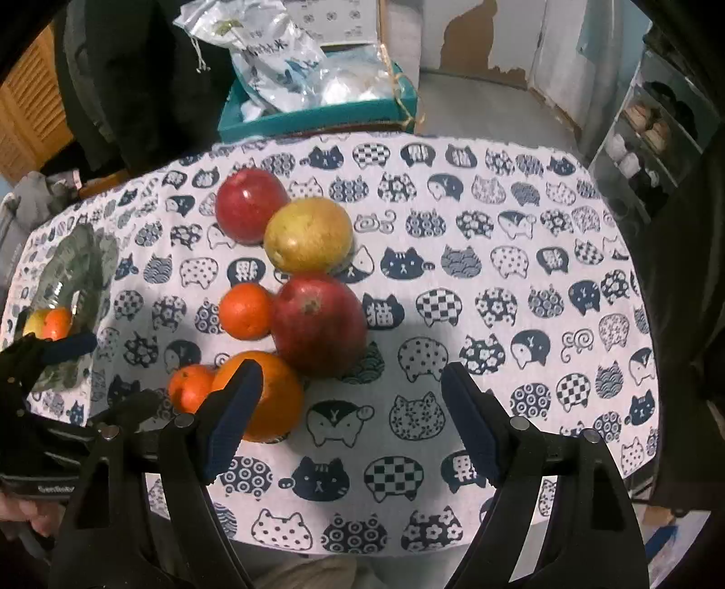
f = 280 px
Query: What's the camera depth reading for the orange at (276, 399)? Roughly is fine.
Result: About 16 centimetres
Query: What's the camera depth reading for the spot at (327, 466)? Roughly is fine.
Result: About 17 centimetres
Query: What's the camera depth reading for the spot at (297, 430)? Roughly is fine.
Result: About 19 centimetres
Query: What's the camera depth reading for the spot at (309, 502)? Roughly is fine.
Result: About 15 centimetres
